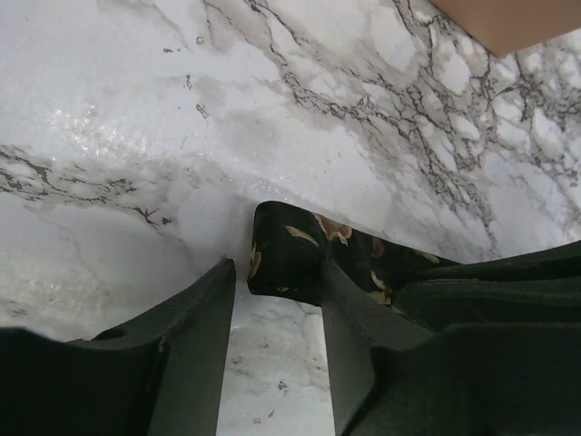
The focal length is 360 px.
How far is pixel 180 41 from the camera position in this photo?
0.143 m

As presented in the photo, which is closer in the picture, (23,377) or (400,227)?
(23,377)

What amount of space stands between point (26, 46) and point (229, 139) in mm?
77

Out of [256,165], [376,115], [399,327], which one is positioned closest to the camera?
[399,327]

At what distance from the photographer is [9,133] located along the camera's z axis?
12.4 cm

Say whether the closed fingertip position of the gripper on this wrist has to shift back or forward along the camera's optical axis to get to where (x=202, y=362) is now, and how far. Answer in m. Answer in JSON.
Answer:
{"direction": "back", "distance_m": 0.059}

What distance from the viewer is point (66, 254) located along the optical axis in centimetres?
13.4

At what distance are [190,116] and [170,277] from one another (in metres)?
0.068

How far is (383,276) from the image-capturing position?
0.573ft

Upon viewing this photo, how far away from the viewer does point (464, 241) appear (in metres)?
0.214

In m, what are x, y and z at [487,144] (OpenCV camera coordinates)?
(0.118, -0.047, 0.215)

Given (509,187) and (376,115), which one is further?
(509,187)

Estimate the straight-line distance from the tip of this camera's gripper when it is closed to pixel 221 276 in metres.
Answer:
0.034

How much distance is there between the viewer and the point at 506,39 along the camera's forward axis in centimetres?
19.5

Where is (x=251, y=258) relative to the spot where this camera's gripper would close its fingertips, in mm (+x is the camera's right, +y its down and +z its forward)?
(-13, -2, 13)

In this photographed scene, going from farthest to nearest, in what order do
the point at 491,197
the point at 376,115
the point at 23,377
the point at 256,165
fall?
the point at 491,197
the point at 376,115
the point at 256,165
the point at 23,377

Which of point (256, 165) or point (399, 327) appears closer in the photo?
point (399, 327)

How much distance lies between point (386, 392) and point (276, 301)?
119mm

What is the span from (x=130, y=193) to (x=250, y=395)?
107 mm

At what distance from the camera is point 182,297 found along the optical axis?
10.1 cm

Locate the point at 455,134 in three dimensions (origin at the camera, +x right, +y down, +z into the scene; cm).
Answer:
(9.3, -5.0, 20.4)

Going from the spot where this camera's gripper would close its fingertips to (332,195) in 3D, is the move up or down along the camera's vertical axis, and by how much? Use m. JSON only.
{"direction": "up", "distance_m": 0.032}

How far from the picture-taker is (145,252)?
0.475ft

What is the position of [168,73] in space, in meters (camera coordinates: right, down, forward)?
(-0.050, -0.060, 0.142)

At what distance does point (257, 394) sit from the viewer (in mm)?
170

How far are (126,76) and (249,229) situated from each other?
7.8cm

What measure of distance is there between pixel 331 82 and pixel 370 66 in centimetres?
2.4
